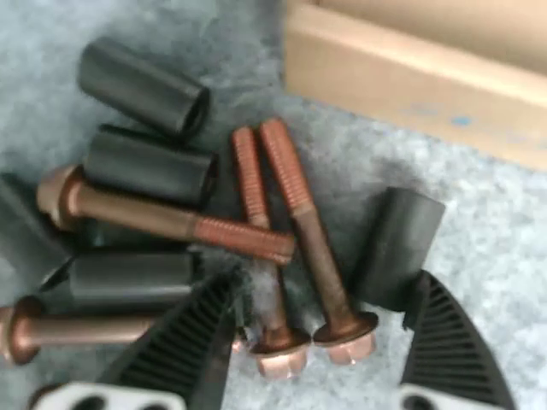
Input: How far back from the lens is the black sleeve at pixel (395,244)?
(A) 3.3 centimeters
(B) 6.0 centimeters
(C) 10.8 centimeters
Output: C
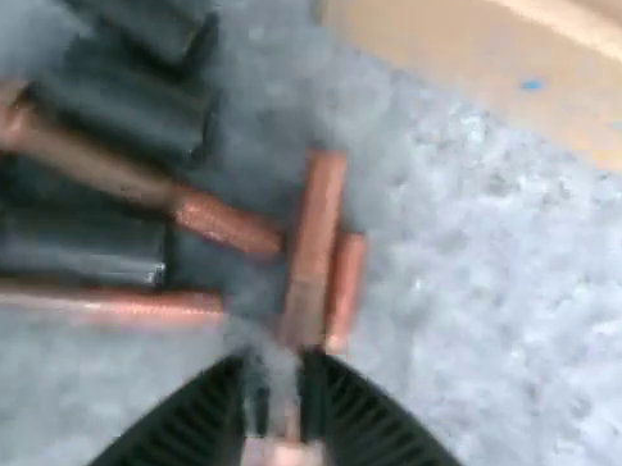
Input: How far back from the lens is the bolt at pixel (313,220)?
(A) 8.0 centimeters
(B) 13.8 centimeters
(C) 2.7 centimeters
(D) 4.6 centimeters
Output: B
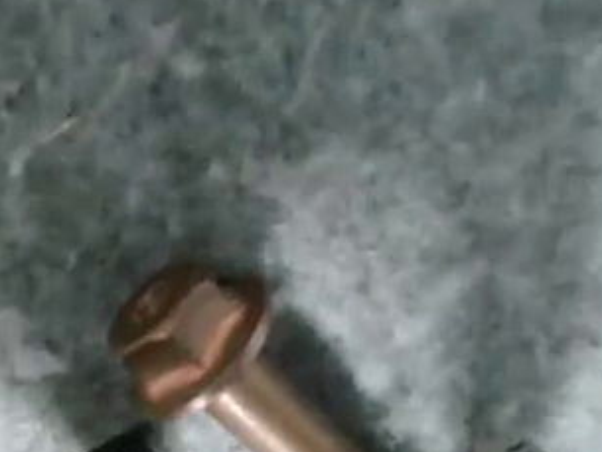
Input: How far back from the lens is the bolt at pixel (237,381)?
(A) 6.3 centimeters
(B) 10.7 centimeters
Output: B
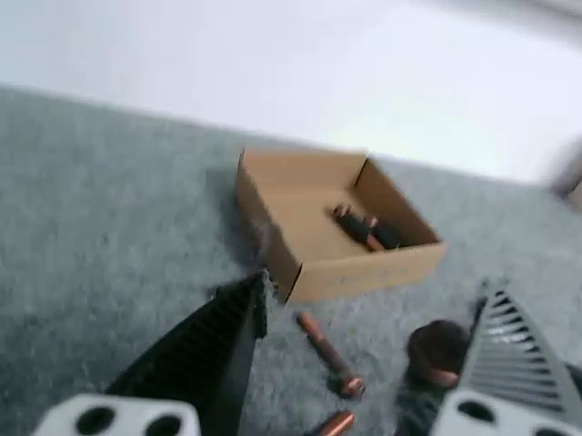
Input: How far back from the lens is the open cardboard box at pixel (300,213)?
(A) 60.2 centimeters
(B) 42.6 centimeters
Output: B
